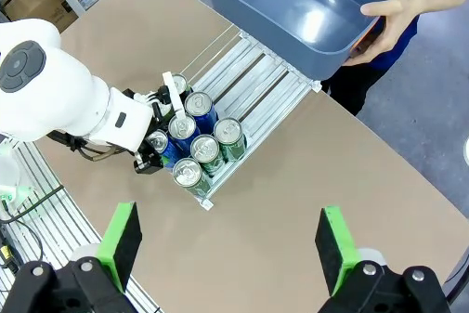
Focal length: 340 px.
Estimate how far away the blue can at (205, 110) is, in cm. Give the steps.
Real size ≈ 4.3 cm
Endpoints: (194, 118), (213, 105)
Apparent size = √((213 − 194)² + (118 − 105)²) = 23 px
Depth = focal length × real size / apparent size = 340 × 4.3 / 23 = 63.6 cm
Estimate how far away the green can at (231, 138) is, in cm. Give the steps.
Real size ≈ 4.6 cm
Endpoints: (219, 143), (244, 134)
Apparent size = √((244 − 219)² + (143 − 134)²) = 27 px
Depth = focal length × real size / apparent size = 340 × 4.6 / 27 = 57.9 cm
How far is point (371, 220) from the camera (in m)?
0.638
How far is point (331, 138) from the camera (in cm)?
71.2
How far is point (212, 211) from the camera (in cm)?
69.1
